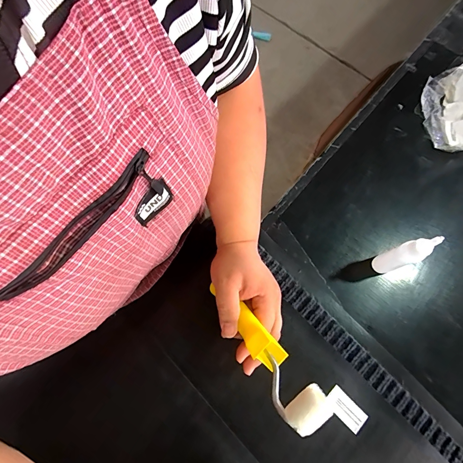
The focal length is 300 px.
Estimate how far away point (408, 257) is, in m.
0.370
